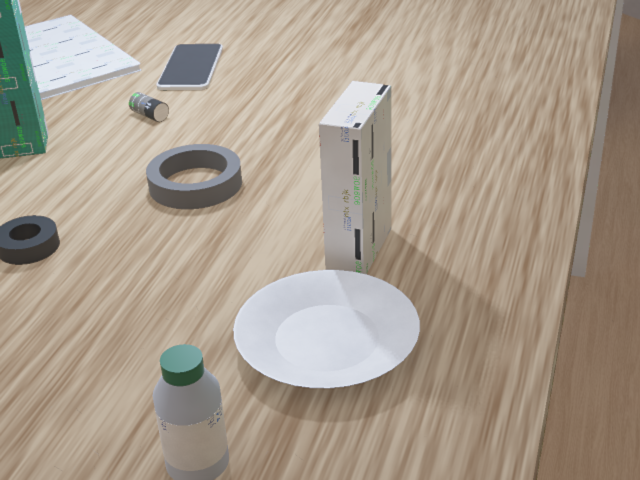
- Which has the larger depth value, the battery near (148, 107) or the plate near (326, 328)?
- the battery
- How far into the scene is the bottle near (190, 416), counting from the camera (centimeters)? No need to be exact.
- 67 cm
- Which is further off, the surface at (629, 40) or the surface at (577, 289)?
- the surface at (629, 40)
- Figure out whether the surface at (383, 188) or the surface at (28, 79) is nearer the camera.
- the surface at (383, 188)
